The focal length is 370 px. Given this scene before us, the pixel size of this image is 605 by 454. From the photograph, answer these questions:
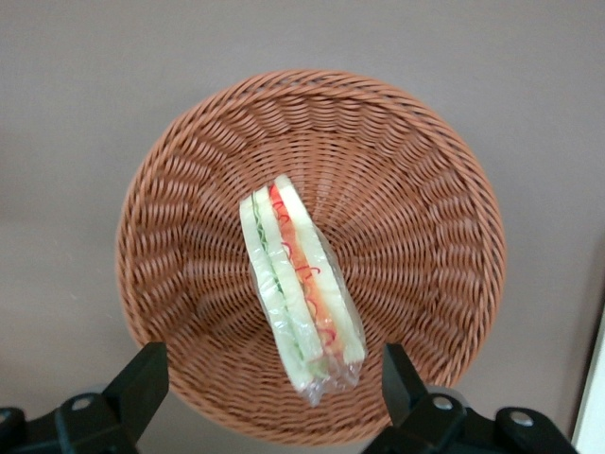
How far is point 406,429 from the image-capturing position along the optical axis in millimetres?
90

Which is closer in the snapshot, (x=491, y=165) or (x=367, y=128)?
(x=367, y=128)

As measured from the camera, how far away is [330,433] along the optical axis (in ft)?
0.999

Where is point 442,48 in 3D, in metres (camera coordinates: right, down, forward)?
(0.113, -0.150, 0.299)

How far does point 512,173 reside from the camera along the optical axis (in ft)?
1.037

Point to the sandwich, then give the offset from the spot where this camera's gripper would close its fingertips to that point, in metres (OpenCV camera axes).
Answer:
(298, 284), offset (0.008, -0.018, 0.078)

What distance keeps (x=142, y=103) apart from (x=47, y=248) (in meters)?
0.158

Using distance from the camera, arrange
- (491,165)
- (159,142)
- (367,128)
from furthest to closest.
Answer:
(491,165), (367,128), (159,142)

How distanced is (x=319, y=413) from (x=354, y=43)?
1.033 feet

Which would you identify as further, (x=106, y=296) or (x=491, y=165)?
(x=106, y=296)

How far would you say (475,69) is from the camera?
0.302 meters

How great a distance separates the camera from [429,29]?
0.973 ft

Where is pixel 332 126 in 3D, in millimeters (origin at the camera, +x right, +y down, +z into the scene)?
(22, -86, 297)

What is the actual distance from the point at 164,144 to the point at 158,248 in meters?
0.089

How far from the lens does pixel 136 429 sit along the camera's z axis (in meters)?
0.121

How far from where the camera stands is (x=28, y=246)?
0.330m

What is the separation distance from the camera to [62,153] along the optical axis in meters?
0.316

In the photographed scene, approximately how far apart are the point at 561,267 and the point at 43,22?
1.609 feet
